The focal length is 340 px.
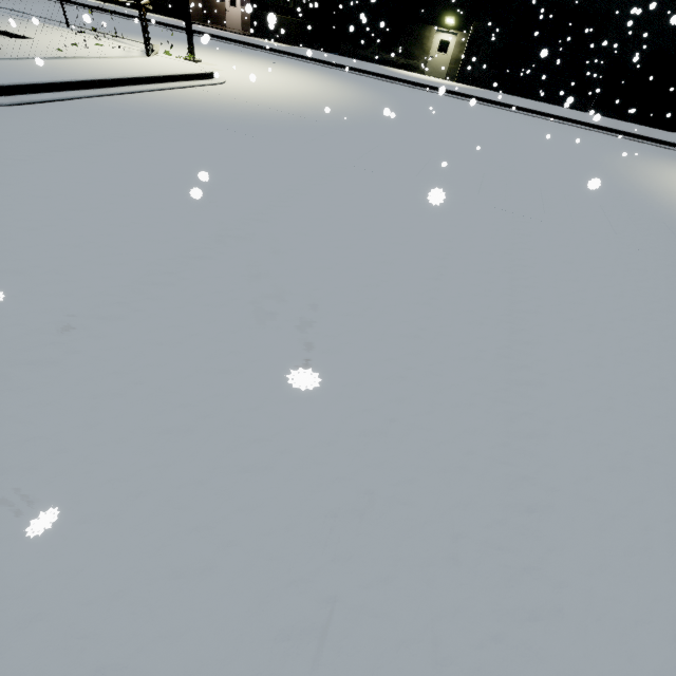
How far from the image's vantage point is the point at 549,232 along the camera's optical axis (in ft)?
20.6

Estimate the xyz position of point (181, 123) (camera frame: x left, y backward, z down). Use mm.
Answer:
(3618, -7797, -4958)

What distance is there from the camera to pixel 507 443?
2756mm

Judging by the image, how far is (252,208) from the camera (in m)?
5.15

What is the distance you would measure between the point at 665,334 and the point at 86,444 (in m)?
6.28

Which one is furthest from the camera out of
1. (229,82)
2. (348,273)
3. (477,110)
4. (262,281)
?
(477,110)

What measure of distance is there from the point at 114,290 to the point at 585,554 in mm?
4440

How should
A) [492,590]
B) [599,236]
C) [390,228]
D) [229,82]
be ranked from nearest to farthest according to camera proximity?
[492,590] → [390,228] → [599,236] → [229,82]

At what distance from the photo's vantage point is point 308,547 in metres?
2.01

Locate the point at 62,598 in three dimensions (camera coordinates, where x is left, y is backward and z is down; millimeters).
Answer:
(1372, -1686, 1298)

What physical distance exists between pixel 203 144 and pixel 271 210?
3225mm

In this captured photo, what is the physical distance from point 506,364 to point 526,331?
2.46 feet

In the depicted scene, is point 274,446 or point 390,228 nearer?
point 274,446

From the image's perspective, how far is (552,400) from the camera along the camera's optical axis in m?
3.18

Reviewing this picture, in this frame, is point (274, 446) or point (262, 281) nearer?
point (274, 446)

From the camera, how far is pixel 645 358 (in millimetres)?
3875

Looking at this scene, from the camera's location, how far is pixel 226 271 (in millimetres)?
3867

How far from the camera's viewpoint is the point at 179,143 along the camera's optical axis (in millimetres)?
6781

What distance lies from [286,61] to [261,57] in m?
1.42

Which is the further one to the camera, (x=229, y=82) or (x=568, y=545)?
(x=229, y=82)

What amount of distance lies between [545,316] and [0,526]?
5165mm

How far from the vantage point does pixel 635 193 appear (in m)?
9.40

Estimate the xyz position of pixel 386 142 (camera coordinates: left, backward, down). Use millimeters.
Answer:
(-1333, -9375, -5435)
